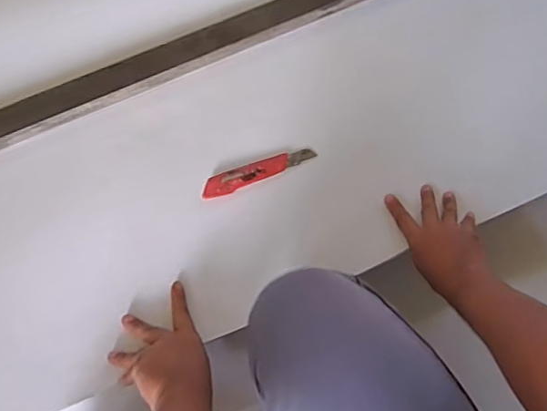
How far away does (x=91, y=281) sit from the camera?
3.000 feet

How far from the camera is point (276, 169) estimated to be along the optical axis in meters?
0.794

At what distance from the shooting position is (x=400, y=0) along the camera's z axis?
0.870 m

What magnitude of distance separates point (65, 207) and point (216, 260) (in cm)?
27.8

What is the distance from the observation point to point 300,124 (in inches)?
31.62

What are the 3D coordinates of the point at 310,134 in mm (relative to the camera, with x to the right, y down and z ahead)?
(57, -108, 804)

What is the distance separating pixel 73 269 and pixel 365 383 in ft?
1.808

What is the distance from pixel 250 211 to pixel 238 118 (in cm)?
14.8

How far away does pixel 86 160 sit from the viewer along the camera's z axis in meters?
0.871

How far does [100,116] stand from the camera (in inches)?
33.36

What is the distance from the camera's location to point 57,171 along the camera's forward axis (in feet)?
2.846

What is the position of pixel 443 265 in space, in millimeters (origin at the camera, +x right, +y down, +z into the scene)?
(210, 72, 660)

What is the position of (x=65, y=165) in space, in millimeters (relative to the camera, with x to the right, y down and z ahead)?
(-316, -65, 865)

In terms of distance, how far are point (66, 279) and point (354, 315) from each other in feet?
1.748

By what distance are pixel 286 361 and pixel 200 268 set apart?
0.245 m

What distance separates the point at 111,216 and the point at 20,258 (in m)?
0.142

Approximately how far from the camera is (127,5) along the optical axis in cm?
95.6

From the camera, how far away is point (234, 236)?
789 mm
